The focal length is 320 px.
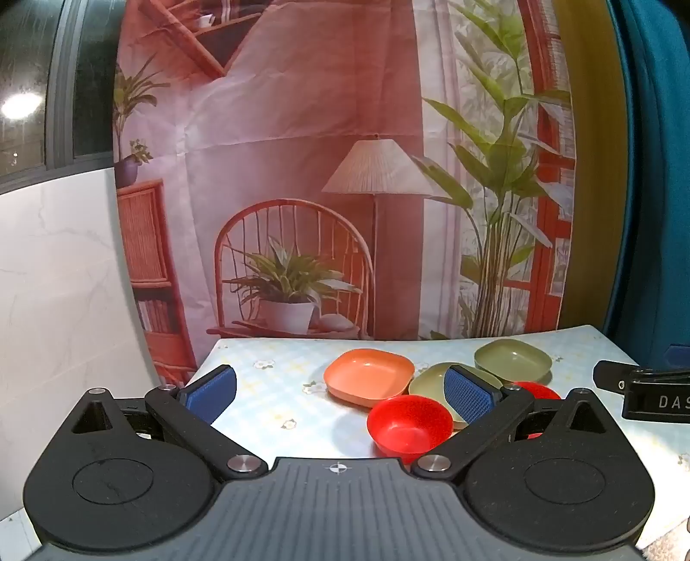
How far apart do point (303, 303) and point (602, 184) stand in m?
0.896

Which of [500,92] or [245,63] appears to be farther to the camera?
[245,63]

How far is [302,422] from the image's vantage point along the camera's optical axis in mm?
480

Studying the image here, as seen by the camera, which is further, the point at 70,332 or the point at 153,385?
the point at 153,385

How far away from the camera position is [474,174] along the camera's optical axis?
638 mm

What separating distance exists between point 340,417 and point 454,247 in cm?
45.6

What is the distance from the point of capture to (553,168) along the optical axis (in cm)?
59.3

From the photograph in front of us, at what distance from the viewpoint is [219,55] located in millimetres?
600

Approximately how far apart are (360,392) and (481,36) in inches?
32.00

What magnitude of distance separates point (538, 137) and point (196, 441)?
0.811m

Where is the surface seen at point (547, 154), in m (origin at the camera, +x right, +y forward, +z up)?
(0.487, 0.584, 0.319)

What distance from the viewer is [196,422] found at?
0.243 feet

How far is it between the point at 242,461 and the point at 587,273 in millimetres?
963

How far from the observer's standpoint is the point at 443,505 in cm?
4.7

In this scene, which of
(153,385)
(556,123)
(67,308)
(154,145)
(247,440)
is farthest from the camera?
(153,385)

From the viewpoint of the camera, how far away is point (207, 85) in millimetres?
632

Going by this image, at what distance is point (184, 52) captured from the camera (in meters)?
0.599

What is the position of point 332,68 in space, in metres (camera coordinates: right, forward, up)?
(-0.013, 0.593, 0.494)

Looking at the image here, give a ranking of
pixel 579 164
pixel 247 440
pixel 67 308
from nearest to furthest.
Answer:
pixel 247 440
pixel 579 164
pixel 67 308

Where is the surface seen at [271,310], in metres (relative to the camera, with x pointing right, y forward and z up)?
(-0.174, 0.822, -0.049)

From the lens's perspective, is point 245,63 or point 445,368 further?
point 245,63

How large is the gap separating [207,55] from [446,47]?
0.576m

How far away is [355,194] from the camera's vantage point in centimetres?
69.2
